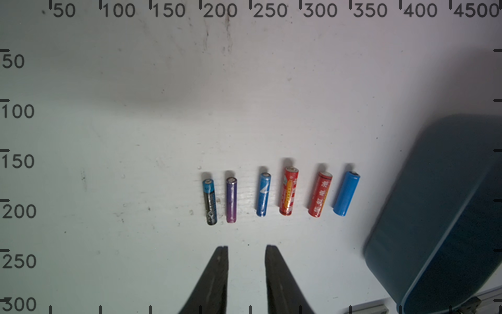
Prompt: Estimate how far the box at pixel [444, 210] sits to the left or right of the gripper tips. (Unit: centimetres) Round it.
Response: Right 19 cm

